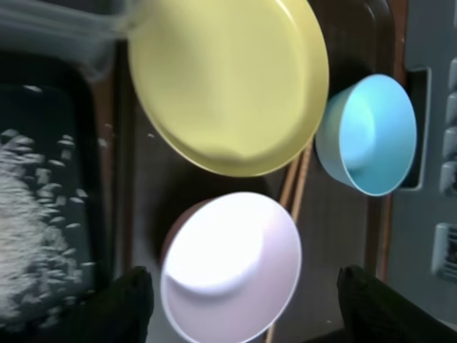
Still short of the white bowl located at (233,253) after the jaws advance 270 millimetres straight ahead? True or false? false
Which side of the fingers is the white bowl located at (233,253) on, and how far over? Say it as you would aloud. left eight millimetres
